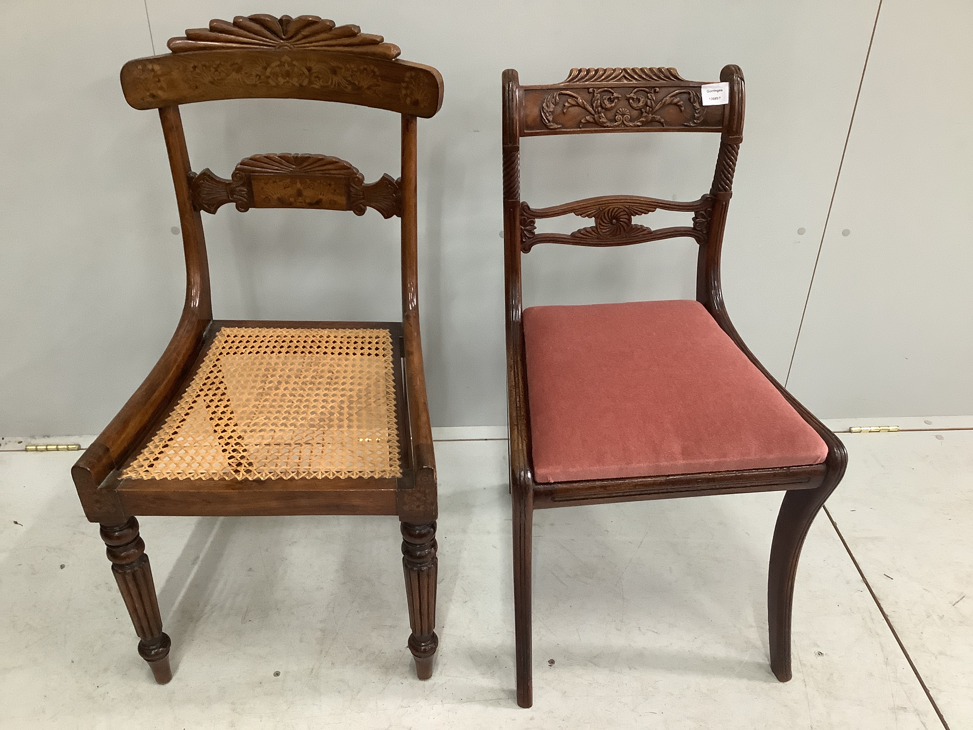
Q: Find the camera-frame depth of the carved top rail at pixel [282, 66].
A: Roughly 134 cm.
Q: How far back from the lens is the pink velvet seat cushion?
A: Close to 126 cm.
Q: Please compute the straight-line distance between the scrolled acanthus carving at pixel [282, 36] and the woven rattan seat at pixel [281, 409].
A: Just about 53 cm.
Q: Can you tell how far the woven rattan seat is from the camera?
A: About 132 cm from the camera.
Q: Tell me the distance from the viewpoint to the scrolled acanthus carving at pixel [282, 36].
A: It's 132 cm away.
